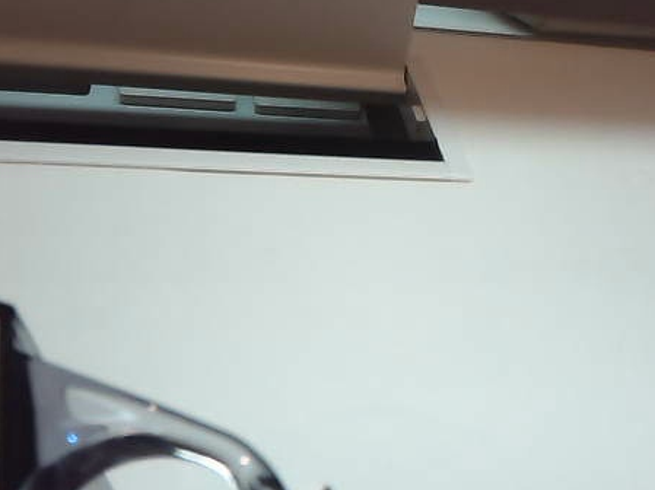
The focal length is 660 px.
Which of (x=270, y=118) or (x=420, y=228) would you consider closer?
(x=420, y=228)

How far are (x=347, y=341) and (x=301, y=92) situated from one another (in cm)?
16.9

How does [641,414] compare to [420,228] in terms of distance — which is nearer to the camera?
[641,414]

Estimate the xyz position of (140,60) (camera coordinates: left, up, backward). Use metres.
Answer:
(0.098, 0.097, -0.355)

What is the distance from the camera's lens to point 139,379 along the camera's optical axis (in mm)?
220

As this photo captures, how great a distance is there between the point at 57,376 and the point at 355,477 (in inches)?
3.64

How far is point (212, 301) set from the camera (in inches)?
9.74

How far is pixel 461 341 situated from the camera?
0.251 metres

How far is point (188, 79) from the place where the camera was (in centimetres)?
35.3

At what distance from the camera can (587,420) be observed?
234 millimetres

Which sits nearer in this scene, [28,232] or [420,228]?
[28,232]

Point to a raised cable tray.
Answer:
(169,21)

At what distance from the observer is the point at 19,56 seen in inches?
13.48

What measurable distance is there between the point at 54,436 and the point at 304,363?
3.45 inches

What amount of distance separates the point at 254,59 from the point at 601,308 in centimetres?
22.5

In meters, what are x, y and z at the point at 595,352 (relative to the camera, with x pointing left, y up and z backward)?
(-0.106, -0.042, -0.258)

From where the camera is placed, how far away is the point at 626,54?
45.9cm

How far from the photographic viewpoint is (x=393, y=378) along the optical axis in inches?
9.25
